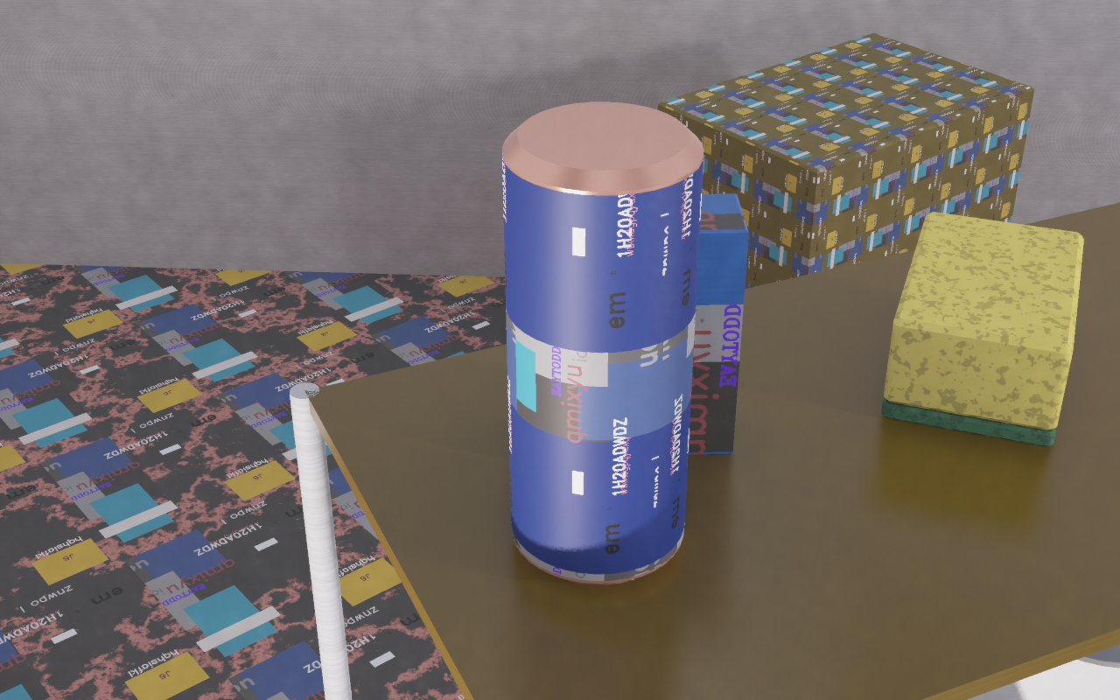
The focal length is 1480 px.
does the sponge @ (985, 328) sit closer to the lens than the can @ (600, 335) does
no
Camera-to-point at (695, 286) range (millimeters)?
401 millimeters
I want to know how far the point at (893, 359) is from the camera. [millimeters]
498 millimeters
